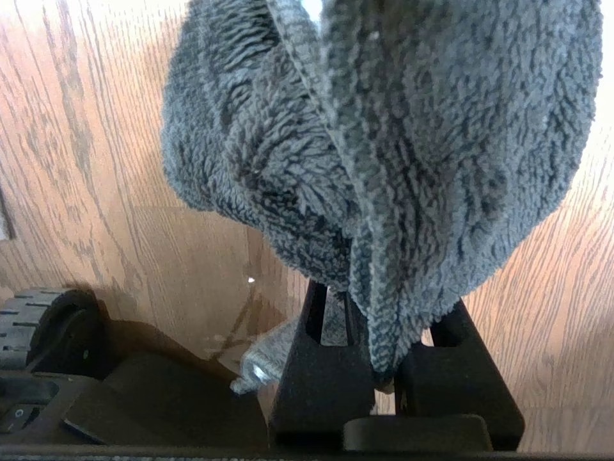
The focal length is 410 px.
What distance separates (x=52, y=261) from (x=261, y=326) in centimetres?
26.5

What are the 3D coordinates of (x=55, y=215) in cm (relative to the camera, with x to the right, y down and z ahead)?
(-29.1, -1.8, 49.5)

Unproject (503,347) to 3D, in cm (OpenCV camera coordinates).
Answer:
(26.5, 15.9, 54.0)

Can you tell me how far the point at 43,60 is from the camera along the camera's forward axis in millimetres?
427

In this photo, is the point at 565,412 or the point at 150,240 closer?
the point at 150,240

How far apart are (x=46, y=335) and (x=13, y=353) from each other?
3.4 centimetres

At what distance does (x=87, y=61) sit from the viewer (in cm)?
42.6

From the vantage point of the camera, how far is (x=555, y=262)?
1.596ft

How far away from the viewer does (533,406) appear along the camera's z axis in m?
0.579

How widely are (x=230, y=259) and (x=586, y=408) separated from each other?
56.0 cm

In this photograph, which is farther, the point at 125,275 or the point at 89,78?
the point at 125,275

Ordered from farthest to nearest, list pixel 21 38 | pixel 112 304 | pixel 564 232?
pixel 112 304 → pixel 564 232 → pixel 21 38

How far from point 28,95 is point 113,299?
25.0cm

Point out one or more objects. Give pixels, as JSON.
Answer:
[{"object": "fluffy dark grey cloth", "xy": [389, 141]}]

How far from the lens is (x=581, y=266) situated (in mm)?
487

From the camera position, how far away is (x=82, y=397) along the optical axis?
1.189 feet

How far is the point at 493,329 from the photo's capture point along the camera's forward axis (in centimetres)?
52.9

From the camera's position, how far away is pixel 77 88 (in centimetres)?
43.6
